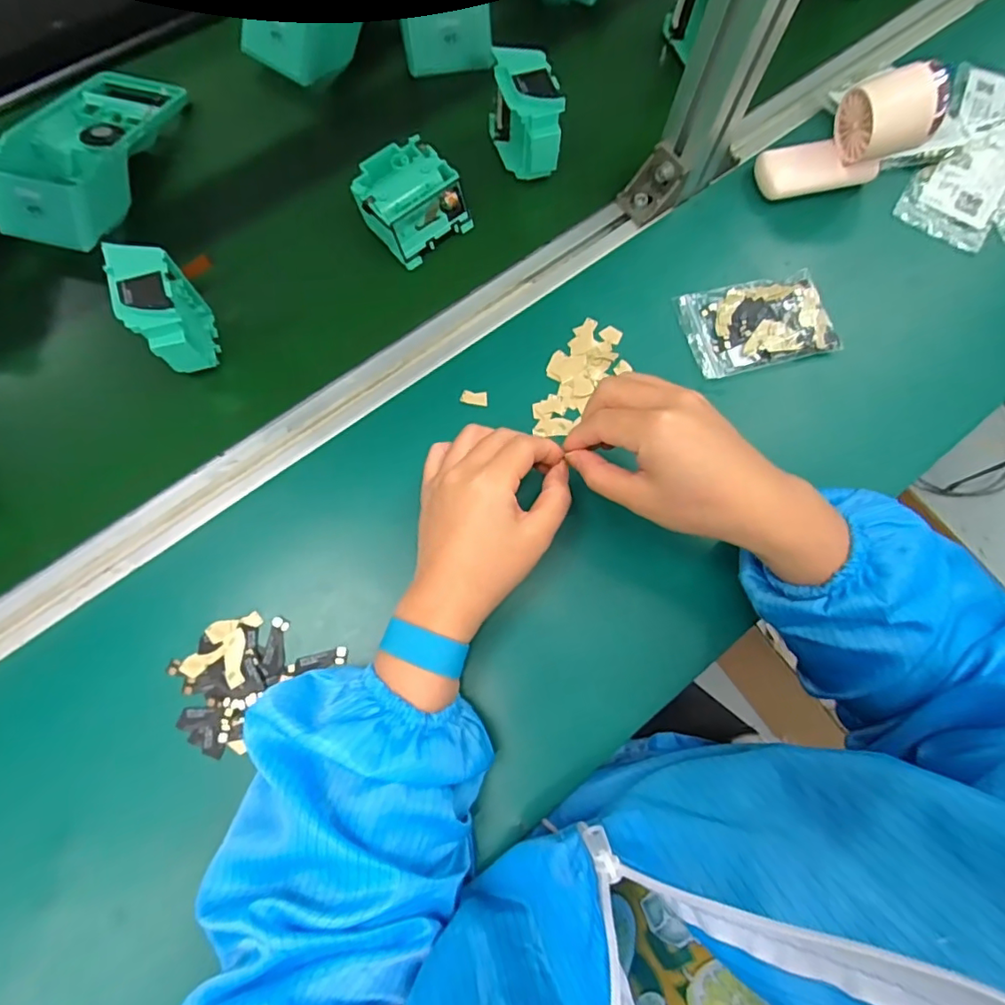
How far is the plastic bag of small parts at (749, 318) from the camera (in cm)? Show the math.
Edge pixels: (686, 341), (824, 308)
Physical size ~ 11.5 cm
Apparent size = sqrt((824 - 686)**2 + (341 - 308)**2) = 142 px
Focal length ~ 550 px
Depth = focal length * physical size / apparent size = 550 * 11.5 / 142 = 44.5 cm
